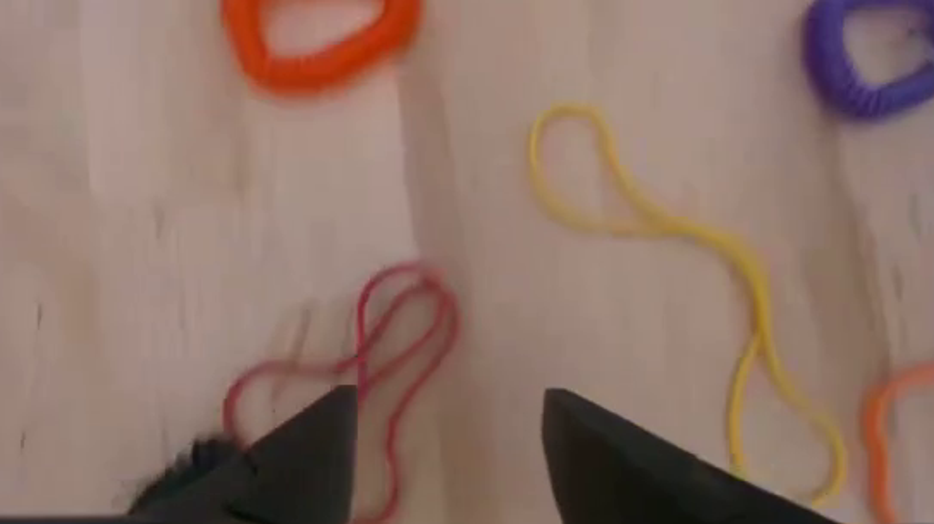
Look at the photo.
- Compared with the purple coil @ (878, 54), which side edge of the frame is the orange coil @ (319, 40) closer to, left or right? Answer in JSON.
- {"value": "left"}
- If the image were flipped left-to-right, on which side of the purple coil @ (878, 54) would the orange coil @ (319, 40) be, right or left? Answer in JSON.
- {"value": "right"}
